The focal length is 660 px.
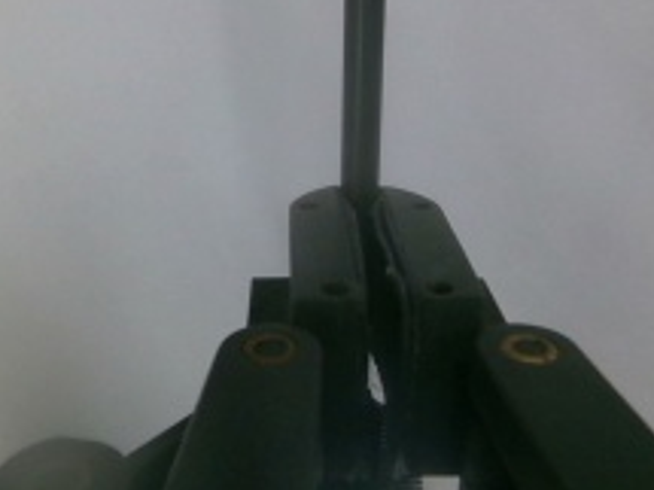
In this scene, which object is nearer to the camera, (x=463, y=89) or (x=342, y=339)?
(x=342, y=339)

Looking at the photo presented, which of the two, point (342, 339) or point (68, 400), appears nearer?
point (342, 339)

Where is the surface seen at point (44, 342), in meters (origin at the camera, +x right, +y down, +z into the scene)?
(-0.071, 0.024, 0.166)

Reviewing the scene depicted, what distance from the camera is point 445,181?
0.557 feet

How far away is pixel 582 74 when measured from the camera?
0.570ft

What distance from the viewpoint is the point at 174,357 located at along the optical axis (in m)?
0.16

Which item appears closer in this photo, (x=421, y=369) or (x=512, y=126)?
(x=421, y=369)

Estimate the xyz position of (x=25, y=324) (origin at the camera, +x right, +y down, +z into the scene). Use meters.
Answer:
(-0.077, 0.020, 0.166)

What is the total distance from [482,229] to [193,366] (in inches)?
3.13

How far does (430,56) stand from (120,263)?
9.8 cm

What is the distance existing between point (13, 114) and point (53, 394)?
0.249ft

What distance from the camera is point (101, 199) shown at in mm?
171

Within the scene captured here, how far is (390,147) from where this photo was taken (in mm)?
172

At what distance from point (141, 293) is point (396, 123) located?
3.11 inches

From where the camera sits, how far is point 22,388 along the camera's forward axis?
0.538ft

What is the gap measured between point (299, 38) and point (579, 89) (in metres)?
0.07

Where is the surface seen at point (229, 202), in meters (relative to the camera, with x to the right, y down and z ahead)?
(-0.025, -0.011, 0.170)

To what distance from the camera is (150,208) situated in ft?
0.56

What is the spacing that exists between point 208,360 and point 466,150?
84 mm

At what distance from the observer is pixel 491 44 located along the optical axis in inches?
6.91

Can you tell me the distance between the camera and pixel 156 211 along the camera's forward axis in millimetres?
170
